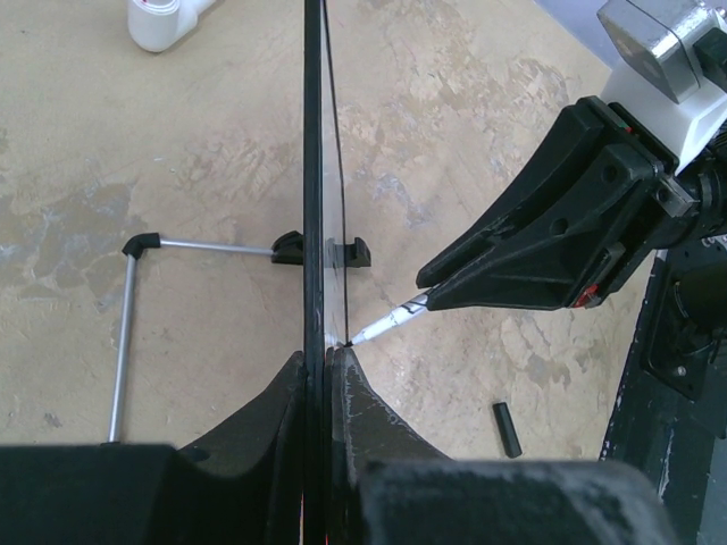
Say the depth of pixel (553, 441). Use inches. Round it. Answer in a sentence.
In this image, the depth of pixel (553, 441) is roughly 16 inches.
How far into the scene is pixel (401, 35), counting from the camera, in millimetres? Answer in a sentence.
Along the camera's viewing axis, pixel (401, 35) is 477 millimetres out.
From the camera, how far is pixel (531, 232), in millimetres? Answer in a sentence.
The z-distance from the camera to pixel (531, 232) is 245 millimetres.
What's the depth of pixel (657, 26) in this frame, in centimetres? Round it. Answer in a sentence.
Looking through the camera, pixel (657, 26) is about 19 centimetres away.
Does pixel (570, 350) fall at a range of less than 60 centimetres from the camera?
Yes.
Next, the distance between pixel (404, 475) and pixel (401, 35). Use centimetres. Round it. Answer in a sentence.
In the real scene, pixel (404, 475) and pixel (401, 35) are separated by 51 centimetres, point to point.
